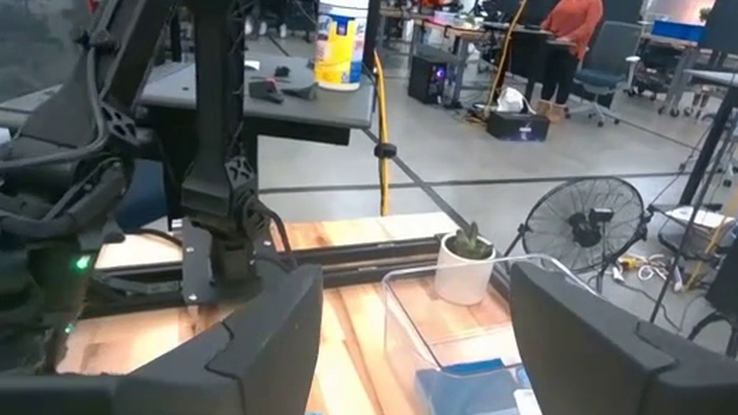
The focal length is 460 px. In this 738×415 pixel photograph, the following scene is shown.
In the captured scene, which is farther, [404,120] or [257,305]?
[404,120]

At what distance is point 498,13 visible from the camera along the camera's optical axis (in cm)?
481.5

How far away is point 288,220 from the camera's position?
2543 mm

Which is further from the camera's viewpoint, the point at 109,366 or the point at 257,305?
the point at 109,366

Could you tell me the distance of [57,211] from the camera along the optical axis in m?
0.314

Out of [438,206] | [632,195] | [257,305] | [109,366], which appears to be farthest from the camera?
[438,206]

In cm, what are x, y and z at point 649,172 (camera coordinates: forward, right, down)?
(397.0, 249.0, -30.7)

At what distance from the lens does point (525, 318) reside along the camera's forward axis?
0.095m

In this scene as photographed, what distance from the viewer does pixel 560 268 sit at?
55.5 centimetres

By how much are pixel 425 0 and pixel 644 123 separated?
308.1cm

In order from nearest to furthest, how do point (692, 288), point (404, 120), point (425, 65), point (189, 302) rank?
1. point (189, 302)
2. point (692, 288)
3. point (404, 120)
4. point (425, 65)

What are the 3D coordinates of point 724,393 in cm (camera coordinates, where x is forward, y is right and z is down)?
(4.9, 3.9, 2.0)

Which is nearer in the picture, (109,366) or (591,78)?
(109,366)

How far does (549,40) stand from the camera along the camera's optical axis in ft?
14.277

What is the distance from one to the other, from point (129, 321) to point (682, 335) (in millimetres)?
2270

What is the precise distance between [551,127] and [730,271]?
3200mm

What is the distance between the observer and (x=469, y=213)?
2.917 metres

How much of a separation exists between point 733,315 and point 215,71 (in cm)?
260.7

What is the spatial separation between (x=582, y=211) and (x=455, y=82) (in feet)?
11.685

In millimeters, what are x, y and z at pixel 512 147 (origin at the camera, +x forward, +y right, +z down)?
(4273, 1359, -566)

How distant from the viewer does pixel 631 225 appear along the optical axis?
82.38 inches

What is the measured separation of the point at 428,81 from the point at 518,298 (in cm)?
551.7

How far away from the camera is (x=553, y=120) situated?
5125mm
